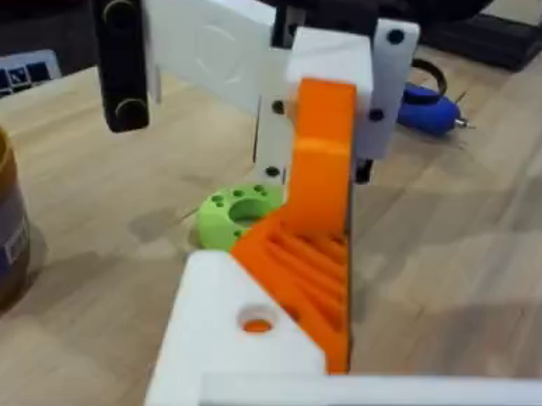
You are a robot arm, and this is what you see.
more distant: the spot at (472, 123) or the spot at (135, 59) ... The spot at (472, 123).
distance between the spot at (472, 123) and the spot at (6, 373) ... 524 mm.
the spot at (3, 77) depth estimate ... 1511 mm.
proximity winner the spot at (369, 74) vs the spot at (55, 158) ... The spot at (369, 74).
